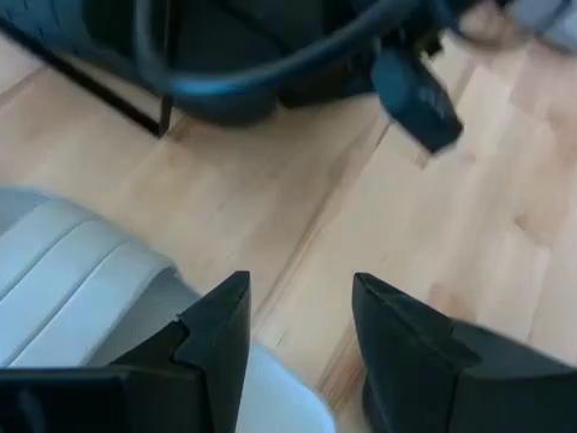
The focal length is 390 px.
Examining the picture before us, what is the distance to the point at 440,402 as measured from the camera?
64mm

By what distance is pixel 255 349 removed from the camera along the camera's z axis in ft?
0.710

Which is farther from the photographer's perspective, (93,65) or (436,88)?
(93,65)

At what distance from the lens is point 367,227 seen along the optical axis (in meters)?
0.296

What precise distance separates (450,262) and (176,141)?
227mm

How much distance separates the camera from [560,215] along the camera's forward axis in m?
0.365

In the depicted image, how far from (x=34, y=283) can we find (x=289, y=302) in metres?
0.149

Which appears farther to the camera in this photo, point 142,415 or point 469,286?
point 469,286

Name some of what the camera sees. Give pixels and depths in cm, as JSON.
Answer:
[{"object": "light grey slide", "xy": [37, 289], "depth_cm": 16.6}]

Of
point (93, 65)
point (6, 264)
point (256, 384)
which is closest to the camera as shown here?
point (6, 264)

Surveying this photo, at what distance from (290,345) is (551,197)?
28.6cm

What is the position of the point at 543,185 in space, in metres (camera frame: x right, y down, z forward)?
(0.236, -0.028, 0.371)

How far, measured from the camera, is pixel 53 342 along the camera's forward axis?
0.157 meters

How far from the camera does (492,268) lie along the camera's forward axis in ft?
1.051

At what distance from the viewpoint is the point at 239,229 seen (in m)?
0.264

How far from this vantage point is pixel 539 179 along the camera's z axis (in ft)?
1.220

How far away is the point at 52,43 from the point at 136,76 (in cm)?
6.1

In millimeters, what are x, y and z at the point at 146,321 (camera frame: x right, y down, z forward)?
(-76, 56, 203)
